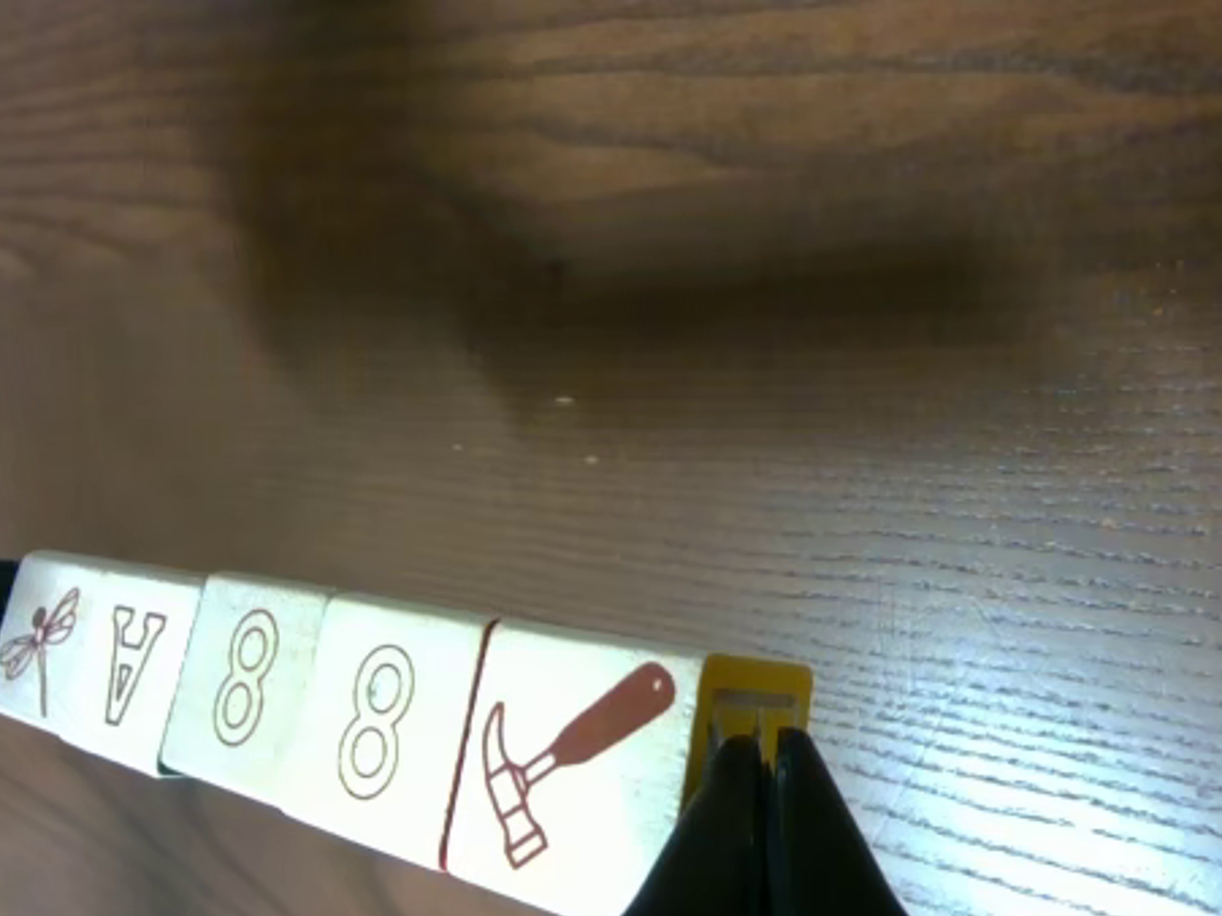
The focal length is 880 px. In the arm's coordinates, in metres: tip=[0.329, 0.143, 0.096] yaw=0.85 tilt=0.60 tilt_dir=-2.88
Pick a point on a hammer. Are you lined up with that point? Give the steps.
Hammer: pixel (638, 695)
Where the gripper would land if it went straight down: (988, 603)
Offset right in the image ≈ -0.013 m
Offset up in the image ≈ 0.011 m (measured in the arm's xy plane; from this camera angle, the point appears below the landing spot)
Image right, in the arm's axes = (cos(yaw), sin(yaw)) = (cos(0.85), sin(0.85)) = (0.660, 0.751)
Image up, in the arm's axes = (-sin(yaw), cos(yaw)) = (-0.751, 0.660)
Move = offset right × image right + offset up × image up = -0.013 × (0.660, 0.751) + 0.011 × (-0.751, 0.660) = (-0.017, -0.003) m
New position = tip + move = (0.329, 0.143) + (-0.017, -0.003) = (0.312, 0.140) m
Distance to move = √((-0.017)² + (-0.003)²) = 0.017 m
Lined up (within 0.02 m)? 0.017 < 0.02, so yes
